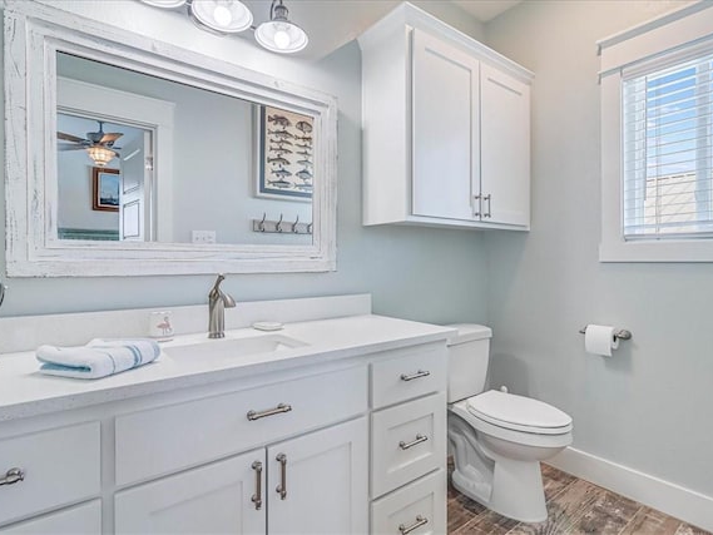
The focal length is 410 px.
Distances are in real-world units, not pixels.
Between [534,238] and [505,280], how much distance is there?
1.00ft

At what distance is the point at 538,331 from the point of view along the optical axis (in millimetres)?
2302

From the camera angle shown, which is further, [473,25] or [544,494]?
[473,25]

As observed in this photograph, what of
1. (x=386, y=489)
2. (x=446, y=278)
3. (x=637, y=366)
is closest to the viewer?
(x=386, y=489)

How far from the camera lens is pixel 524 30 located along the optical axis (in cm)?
234

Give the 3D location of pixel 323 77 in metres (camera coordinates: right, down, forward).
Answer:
(-0.14, -0.85, 1.84)

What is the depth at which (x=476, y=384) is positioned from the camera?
2105 mm

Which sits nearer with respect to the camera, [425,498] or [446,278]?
[425,498]

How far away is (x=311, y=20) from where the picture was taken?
181 cm

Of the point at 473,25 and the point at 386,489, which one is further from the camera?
the point at 473,25

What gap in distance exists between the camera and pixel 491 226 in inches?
84.0

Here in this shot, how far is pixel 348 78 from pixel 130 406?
1.63 m

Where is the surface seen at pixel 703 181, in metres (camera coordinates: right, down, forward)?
(1.47, -0.37, 1.71)

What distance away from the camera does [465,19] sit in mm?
2440

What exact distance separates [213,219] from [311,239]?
16.7 inches

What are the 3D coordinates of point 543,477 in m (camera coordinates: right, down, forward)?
(0.98, 1.10, 2.13)

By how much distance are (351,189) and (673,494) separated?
6.51 feet

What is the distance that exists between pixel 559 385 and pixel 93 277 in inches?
87.4

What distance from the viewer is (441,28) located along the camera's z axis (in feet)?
6.01

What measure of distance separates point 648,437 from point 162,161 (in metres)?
2.39

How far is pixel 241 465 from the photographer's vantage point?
1052 mm

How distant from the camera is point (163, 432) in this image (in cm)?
94

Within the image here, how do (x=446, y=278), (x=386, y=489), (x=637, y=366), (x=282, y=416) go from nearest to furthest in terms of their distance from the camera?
(x=282, y=416)
(x=386, y=489)
(x=637, y=366)
(x=446, y=278)
